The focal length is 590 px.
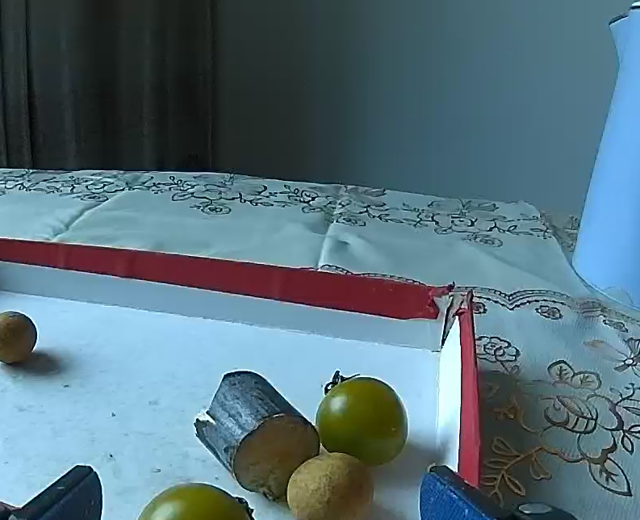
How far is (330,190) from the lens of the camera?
619 millimetres

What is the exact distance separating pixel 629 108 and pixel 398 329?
270 mm

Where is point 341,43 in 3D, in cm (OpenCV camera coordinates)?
(5.1, -44.7, 119.2)

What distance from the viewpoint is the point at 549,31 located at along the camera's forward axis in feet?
3.38

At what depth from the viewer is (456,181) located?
1186 mm

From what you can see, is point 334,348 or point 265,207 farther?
point 265,207

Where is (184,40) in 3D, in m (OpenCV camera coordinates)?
(-0.295, -0.504, 1.289)

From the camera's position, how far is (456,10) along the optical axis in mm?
1090

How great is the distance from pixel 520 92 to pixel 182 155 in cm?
75.6

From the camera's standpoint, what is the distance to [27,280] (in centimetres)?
34.2

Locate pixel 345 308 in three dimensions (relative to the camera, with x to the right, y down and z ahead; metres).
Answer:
(0.013, 0.025, 0.317)

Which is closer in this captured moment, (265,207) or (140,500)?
(140,500)

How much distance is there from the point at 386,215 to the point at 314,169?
0.76 meters

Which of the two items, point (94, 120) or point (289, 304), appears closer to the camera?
point (289, 304)

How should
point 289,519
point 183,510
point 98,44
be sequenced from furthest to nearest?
point 98,44, point 289,519, point 183,510

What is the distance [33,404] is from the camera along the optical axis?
0.803 ft

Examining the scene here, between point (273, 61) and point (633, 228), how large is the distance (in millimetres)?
998

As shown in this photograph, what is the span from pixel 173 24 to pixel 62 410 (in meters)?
1.19

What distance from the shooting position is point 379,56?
1.17 meters

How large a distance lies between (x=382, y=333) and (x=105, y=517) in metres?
0.17

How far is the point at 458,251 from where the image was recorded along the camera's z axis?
18.94 inches

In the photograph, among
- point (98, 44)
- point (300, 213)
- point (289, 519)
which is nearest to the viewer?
point (289, 519)

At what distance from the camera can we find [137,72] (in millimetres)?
1202
